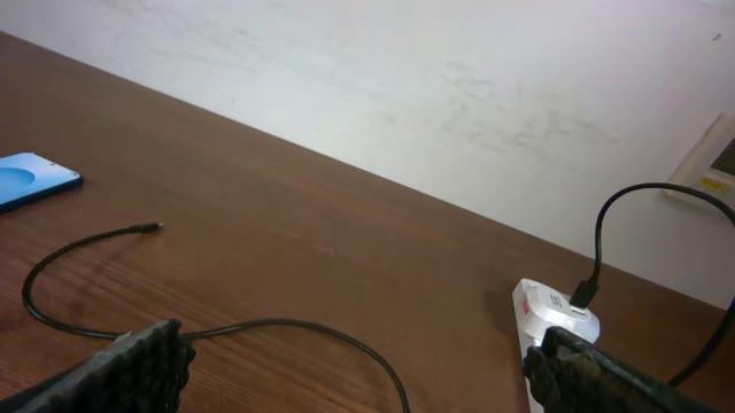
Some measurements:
Q: what's the side-to-side gap from the fingers to the phone
A: left 13 inches
Q: What's the depth to the phone?
A: ~14 inches
